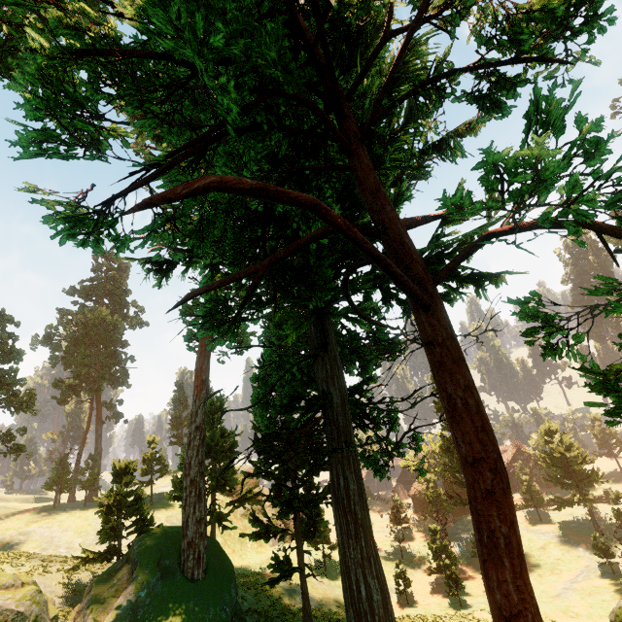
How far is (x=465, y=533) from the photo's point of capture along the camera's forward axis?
47.2 meters

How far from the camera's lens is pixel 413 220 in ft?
16.5

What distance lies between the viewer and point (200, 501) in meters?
21.3

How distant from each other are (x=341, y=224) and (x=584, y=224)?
9.32 feet

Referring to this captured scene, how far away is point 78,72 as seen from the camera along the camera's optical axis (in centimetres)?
779

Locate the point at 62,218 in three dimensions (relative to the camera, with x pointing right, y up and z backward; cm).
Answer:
(-280, 105, -351)

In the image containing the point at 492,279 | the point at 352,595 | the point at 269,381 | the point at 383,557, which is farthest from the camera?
the point at 383,557

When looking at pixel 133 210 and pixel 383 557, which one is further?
pixel 383 557

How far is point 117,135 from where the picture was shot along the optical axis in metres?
7.99

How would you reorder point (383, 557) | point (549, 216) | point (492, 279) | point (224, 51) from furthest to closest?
point (383, 557)
point (492, 279)
point (224, 51)
point (549, 216)

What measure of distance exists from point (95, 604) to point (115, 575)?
7.16ft

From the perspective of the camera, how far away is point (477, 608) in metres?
27.4

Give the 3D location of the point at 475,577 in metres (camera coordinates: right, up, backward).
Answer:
(19.37, -31.36, -36.56)

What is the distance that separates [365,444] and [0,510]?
67001mm

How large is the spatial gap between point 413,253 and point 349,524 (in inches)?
455

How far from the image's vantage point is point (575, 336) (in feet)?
12.6

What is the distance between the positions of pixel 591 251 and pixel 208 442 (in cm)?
9789

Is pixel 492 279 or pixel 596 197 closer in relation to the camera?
pixel 596 197

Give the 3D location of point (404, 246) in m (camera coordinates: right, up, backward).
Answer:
(1.32, 0.91, -4.38)

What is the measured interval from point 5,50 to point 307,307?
415 inches

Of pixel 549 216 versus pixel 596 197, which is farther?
pixel 549 216

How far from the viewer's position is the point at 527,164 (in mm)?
2648

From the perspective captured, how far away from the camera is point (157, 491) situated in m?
47.0
